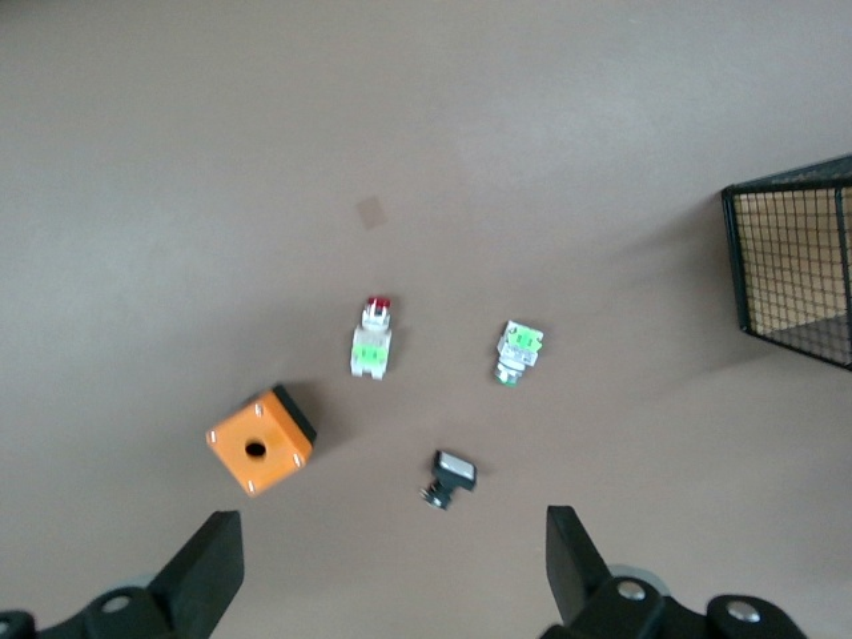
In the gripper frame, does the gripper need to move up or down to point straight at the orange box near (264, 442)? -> Down.
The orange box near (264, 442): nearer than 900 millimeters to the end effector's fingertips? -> Yep.
